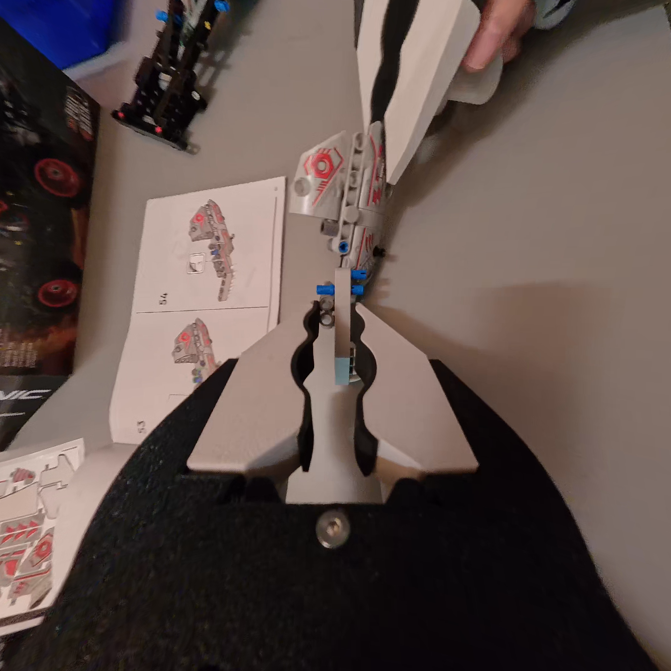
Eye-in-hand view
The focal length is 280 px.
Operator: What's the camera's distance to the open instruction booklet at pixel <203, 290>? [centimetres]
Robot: Estimated at 20.9 cm.
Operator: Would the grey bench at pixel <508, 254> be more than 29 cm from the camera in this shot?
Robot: no
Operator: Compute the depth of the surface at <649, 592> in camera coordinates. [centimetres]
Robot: Close to 12.2 cm.
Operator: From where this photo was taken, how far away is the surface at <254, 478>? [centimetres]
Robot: Depth: 6.2 cm.
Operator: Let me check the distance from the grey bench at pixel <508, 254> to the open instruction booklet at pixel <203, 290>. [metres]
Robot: Straight line: 0.202 m.
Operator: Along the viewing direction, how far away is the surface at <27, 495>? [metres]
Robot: The surface at <27, 495> sits about 0.216 m away.
